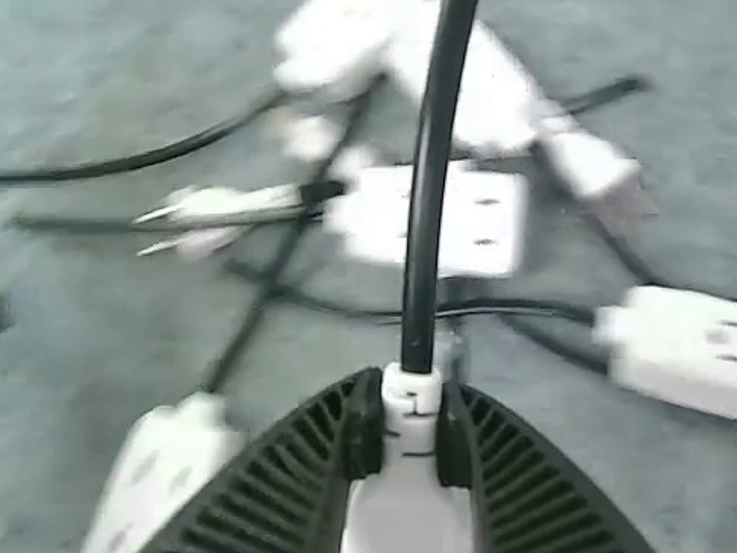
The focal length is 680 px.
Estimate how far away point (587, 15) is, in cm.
25.5
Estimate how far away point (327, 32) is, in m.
0.242
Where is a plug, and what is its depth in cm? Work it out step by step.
Location: (707, 353)
Opposite edges: (693, 406), (718, 298)
Size in the image = sqrt((718 - 693)^2 + (406 - 298)^2) = 111 px
Real size: about 3.4 cm
Depth = focal length * real size / size in the image = 680 * 3.4 / 111 = 20.8 cm
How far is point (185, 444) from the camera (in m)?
0.213
